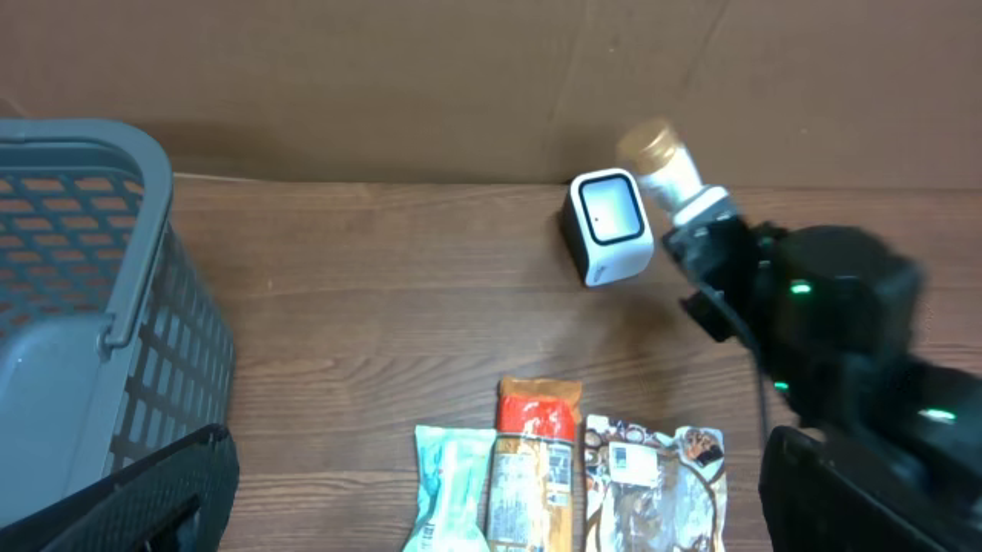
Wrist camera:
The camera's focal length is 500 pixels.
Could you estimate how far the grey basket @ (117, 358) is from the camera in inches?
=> 12 inches
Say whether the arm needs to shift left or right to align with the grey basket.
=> left
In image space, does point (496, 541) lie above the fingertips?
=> no
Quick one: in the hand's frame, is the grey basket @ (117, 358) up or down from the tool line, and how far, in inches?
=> down 4 inches
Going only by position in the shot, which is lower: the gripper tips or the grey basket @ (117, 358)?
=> the gripper tips
